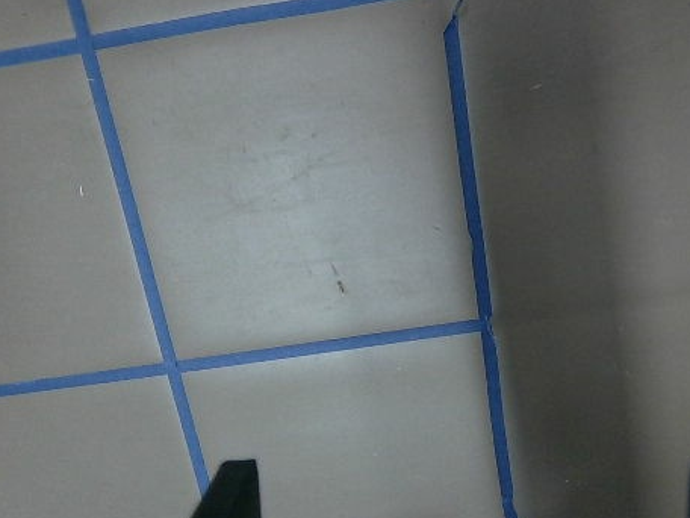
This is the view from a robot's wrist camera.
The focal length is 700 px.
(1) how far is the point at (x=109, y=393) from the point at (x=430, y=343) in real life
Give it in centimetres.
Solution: 25.0
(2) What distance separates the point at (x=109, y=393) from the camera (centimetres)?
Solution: 55.6
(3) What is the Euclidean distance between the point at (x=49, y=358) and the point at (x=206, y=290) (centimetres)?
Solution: 13.6
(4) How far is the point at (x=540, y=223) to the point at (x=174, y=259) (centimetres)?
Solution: 26.4
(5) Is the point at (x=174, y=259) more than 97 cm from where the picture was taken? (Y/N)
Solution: N
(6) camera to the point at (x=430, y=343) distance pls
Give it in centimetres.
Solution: 52.1
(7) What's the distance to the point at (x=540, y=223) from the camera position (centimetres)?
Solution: 48.7
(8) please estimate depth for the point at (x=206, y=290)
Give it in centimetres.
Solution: 52.4
